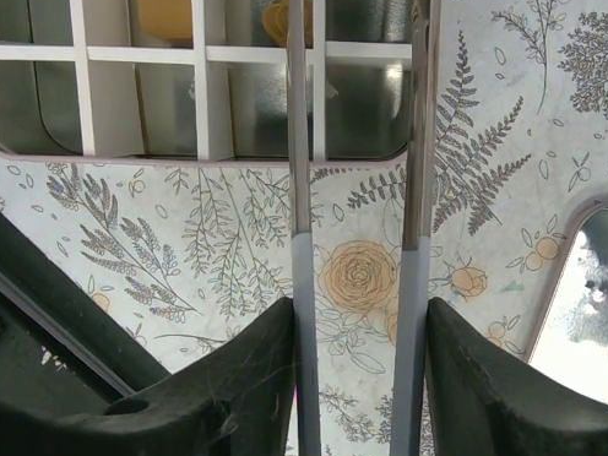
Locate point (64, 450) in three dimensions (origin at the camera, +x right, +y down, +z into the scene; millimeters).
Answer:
(-18, 17, 41)

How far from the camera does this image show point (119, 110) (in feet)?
0.789

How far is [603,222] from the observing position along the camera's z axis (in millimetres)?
257

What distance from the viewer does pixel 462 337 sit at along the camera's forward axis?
0.105 meters

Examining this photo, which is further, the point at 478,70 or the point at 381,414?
the point at 381,414

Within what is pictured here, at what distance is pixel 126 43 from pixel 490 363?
0.222m

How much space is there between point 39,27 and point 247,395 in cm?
24.3

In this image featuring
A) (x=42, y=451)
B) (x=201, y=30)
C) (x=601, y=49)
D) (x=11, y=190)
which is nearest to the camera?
(x=42, y=451)

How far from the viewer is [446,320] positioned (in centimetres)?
11.7

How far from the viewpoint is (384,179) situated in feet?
0.869

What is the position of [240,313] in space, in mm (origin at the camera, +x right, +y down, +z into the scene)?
(-33, 45, 286)

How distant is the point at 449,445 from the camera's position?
96 mm

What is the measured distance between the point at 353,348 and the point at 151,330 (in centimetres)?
10.9

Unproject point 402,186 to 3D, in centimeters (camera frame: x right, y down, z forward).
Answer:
(5.0, -2.1, 26.5)

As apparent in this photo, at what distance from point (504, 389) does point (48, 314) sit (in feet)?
0.923

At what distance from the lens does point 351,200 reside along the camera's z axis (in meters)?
0.269

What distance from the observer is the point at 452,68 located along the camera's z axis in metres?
0.251

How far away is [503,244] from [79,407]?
0.814 ft

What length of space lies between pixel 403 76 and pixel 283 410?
0.596ft

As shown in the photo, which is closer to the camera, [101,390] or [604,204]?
[604,204]

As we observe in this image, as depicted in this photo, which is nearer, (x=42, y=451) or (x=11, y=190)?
(x=42, y=451)

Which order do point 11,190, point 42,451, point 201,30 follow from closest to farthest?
point 42,451, point 201,30, point 11,190

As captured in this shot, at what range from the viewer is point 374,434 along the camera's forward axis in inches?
11.51
